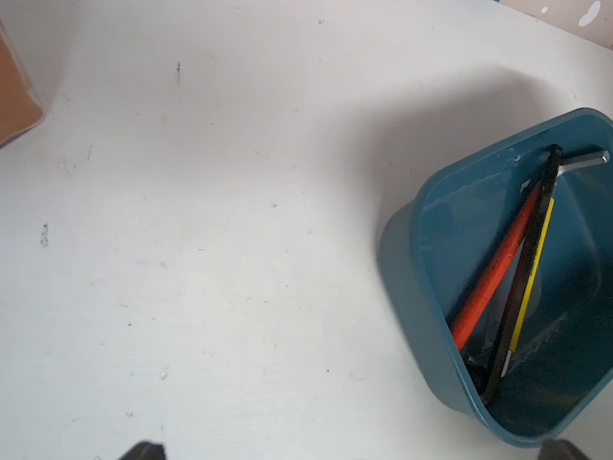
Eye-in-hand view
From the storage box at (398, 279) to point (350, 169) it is 3.4 inches.
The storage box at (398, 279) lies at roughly 9.9 inches from the camera.
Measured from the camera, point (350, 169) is 11.7 inches away.
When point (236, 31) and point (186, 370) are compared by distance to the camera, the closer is point (186, 370).
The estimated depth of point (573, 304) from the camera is 13.2 inches.
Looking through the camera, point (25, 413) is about 8.3 inches away.
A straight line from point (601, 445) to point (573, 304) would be 4.5 inches long.
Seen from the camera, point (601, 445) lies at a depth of 12.7 inches.
